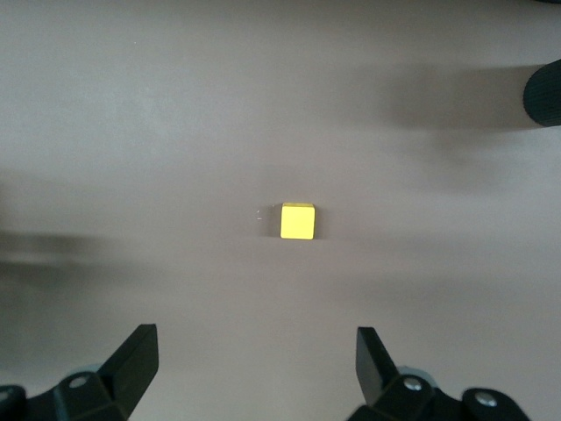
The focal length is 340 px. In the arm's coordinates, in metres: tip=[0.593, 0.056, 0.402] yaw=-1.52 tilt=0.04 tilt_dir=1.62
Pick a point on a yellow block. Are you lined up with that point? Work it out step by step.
Yellow block: pixel (299, 215)
Where the gripper would land: (282, 224)
Offset right in the picture ≈ 0.026 m
Offset up in the picture ≈ 0.013 m
Picture right, in the arm's axes = (cos(yaw), sin(yaw)) = (cos(-1.52), sin(-1.52)) = (0.051, -0.999)
Picture up, in the arm's axes = (-sin(yaw), cos(yaw)) = (0.999, 0.051)
Move = offset right × picture right + offset up × picture up = 0.026 × (0.051, -0.999) + 0.013 × (0.999, 0.051) = (0.014, -0.025) m
New position = tip + move = (0.593, 0.056) + (0.014, -0.025) = (0.607, 0.031) m
Distance to move = √(0.014² + (-0.025)²) = 0.029 m
Lined up (within 0.02 m)? 0.029 ≥ 0.02, so no
